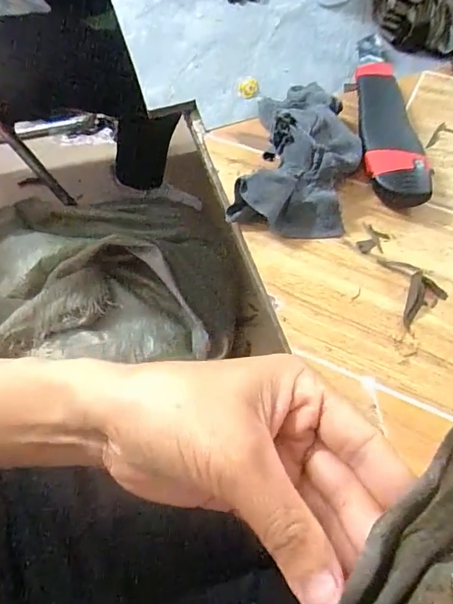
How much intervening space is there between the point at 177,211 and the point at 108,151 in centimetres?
52.5

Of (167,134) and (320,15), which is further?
(167,134)

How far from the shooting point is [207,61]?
0.403 m

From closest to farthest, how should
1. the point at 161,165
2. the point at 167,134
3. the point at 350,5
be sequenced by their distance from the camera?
the point at 350,5 < the point at 167,134 < the point at 161,165

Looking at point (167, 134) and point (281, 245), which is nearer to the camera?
point (281, 245)

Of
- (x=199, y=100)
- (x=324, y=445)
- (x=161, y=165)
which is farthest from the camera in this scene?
(x=161, y=165)

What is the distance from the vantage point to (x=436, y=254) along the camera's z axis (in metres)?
0.288

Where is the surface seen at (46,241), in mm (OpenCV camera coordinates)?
(-357, -120, 871)

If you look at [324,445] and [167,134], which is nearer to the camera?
[324,445]

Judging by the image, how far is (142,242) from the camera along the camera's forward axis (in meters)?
0.839

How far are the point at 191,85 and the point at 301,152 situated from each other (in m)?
0.148

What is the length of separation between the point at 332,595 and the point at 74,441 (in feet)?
0.366

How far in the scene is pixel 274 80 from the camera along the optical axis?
387mm

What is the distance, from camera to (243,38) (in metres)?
0.415

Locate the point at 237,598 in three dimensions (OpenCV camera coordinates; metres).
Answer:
(0.007, 0.184, 0.272)

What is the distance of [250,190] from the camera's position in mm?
291

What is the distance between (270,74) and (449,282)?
244 mm

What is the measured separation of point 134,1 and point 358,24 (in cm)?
23.5

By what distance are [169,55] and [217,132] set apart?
11.1cm

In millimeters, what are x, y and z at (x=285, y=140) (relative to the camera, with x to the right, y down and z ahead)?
(41, -112, 304)

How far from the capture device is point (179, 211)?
966mm

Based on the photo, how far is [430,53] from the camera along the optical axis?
379 mm

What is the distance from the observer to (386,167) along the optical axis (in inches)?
11.83
